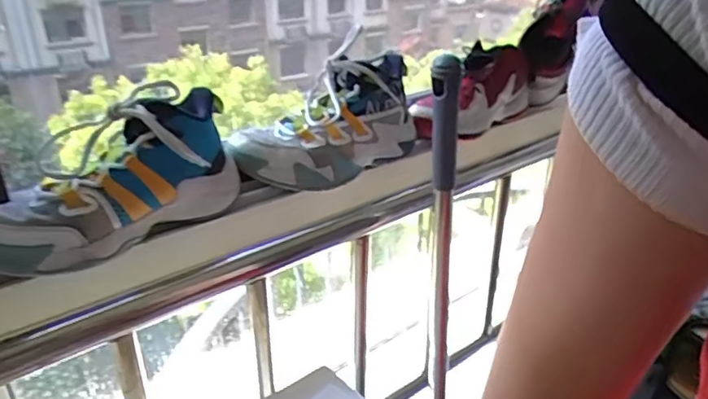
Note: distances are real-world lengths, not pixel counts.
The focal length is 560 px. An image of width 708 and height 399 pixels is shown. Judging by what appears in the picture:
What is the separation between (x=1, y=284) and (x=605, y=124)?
452 mm

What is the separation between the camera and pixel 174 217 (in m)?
0.527

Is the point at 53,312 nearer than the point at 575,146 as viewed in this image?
No

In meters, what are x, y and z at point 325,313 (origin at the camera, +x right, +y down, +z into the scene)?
(-0.055, 0.218, 1.083)

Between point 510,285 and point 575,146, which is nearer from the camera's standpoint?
point 575,146

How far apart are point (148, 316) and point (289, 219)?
0.196m

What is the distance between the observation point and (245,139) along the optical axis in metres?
0.585

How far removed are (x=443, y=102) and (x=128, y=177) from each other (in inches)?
11.48

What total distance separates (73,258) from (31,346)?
0.233 feet

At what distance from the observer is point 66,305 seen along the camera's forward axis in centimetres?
48.6

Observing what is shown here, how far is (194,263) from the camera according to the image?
0.565 metres

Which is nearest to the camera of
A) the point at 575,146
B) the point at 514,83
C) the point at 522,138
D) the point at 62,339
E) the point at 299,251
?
the point at 575,146

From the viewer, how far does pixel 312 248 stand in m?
0.572

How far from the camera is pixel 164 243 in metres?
0.532

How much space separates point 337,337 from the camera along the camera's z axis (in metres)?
1.049

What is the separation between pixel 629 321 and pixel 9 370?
410 mm

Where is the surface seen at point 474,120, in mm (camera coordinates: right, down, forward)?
(160, -105, 746)

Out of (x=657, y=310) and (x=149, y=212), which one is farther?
(x=149, y=212)

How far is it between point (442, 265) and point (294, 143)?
0.212 m

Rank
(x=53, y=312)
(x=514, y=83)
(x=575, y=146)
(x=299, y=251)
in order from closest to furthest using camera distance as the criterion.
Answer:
(x=575, y=146) → (x=53, y=312) → (x=299, y=251) → (x=514, y=83)

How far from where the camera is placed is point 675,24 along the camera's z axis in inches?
7.63

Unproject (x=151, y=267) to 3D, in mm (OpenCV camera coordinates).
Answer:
(-192, 64, 534)

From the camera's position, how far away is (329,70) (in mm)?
622
